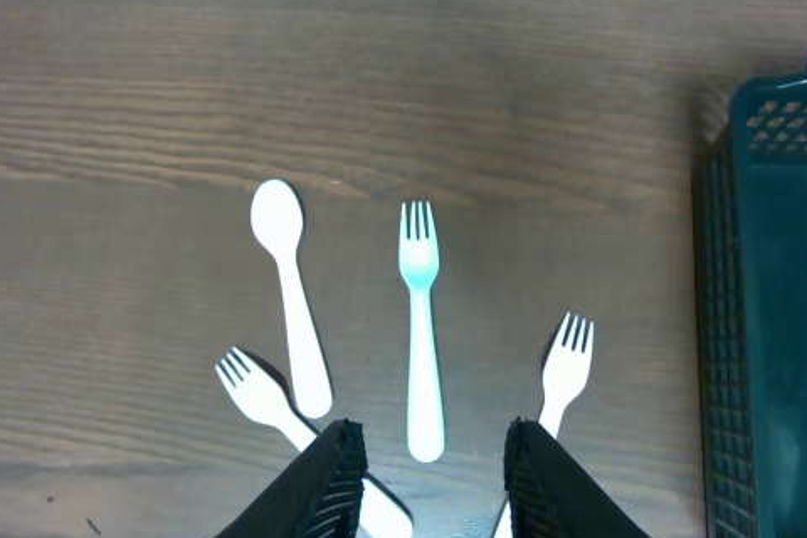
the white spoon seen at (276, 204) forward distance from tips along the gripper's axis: 275 mm.
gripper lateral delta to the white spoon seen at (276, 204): 102 mm left.
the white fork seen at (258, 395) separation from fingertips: 270 mm.
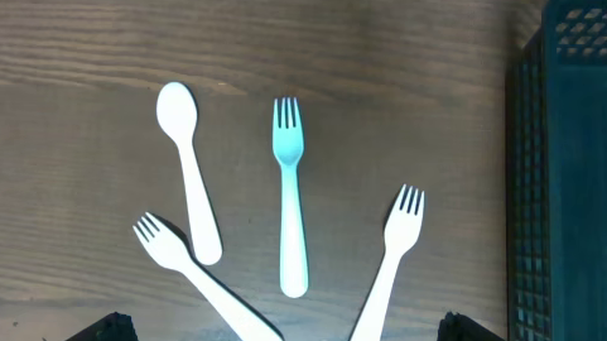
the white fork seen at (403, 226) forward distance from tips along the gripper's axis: 208 mm.
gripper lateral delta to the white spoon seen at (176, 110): 91 mm left.
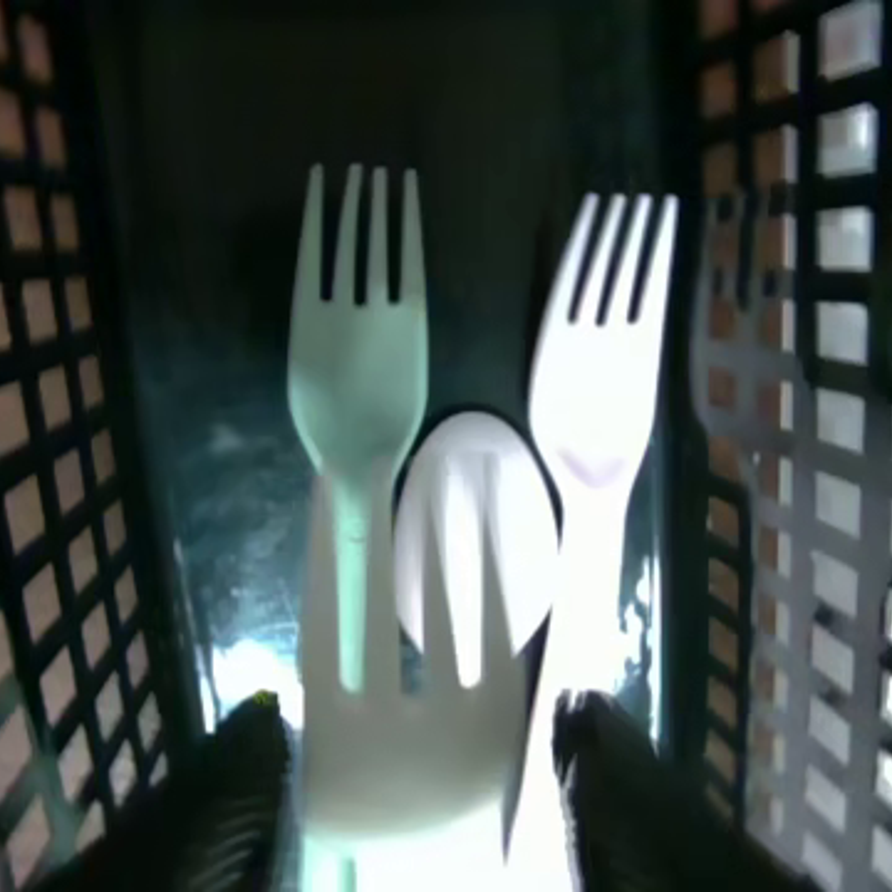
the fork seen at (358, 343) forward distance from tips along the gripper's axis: 63 mm.
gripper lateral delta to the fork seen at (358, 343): 10 mm left.
